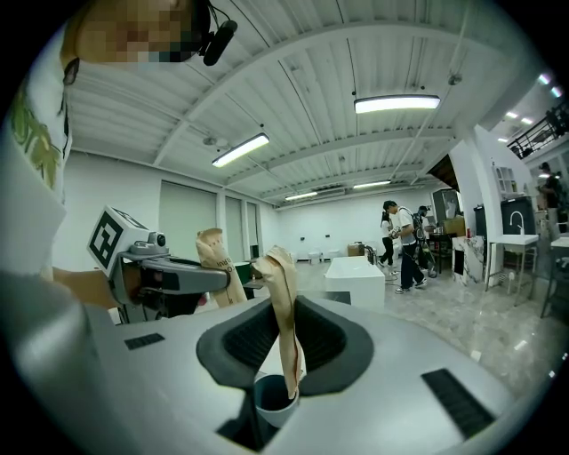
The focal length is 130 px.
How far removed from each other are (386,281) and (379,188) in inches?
143.07

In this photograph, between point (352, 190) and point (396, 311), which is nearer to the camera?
point (396, 311)

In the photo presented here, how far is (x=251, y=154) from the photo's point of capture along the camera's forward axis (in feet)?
9.10

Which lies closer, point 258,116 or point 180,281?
point 180,281

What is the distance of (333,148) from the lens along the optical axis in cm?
252.2

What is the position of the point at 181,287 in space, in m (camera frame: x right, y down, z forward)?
(-0.112, 0.062, 0.116)

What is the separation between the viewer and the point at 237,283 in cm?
16.0

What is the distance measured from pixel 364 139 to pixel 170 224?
185.99 inches

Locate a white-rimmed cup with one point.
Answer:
[271, 397]

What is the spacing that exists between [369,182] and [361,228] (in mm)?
1795

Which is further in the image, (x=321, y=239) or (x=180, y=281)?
(x=321, y=239)

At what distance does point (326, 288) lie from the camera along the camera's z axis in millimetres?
1736

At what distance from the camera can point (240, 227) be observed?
467.4cm

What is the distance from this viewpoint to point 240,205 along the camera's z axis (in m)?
4.75

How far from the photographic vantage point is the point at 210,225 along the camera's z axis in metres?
3.63

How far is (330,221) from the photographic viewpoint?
5.24 metres

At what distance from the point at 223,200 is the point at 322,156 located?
10.258 ft

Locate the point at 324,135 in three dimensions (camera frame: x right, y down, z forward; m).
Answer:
(0.751, -1.897, 2.328)
